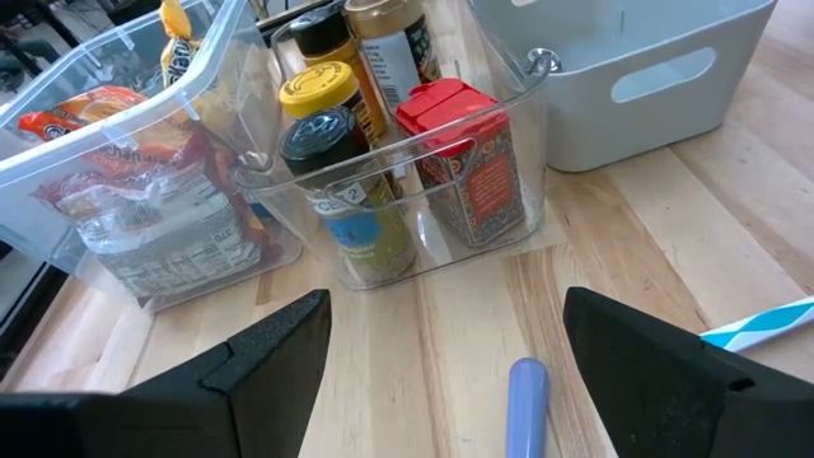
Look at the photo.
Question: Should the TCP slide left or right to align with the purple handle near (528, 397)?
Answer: right

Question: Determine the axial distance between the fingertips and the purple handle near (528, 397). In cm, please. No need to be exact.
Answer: 6

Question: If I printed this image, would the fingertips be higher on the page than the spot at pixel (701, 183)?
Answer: no

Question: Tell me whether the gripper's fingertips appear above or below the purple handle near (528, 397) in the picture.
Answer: above

